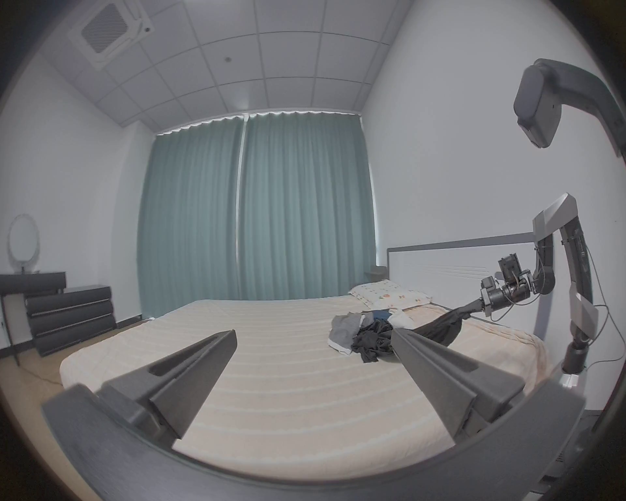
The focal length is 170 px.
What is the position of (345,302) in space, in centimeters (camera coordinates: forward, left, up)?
(141.7, -28.9, -45.0)

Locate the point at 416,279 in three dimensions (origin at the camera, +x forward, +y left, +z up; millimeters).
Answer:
(1220, -842, -232)

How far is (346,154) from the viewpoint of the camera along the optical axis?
2.06 meters

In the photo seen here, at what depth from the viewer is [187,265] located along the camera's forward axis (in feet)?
6.08

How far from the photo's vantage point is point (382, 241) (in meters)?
1.90

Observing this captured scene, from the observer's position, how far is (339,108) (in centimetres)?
200.0

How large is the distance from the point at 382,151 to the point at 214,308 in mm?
2333

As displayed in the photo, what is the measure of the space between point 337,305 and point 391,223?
3.290ft

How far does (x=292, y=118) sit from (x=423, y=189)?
2011 millimetres

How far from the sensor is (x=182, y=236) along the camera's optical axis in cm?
184.9

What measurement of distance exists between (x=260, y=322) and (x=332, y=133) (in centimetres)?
240.9

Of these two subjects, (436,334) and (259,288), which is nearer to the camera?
(436,334)

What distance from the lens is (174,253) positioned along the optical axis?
1834 millimetres

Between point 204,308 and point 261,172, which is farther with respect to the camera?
point 261,172

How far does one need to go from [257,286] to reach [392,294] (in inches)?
57.59

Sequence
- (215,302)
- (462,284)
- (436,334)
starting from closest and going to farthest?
(436,334)
(462,284)
(215,302)

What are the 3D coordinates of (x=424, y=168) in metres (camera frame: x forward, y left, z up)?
(1.062, -0.851, 0.622)

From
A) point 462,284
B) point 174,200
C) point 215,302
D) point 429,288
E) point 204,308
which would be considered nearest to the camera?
point 462,284

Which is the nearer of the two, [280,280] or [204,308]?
[204,308]

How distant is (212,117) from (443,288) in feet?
11.03

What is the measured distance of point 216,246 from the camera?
6.214ft

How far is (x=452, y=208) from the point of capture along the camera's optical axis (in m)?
0.85

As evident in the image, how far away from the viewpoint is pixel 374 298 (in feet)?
3.94
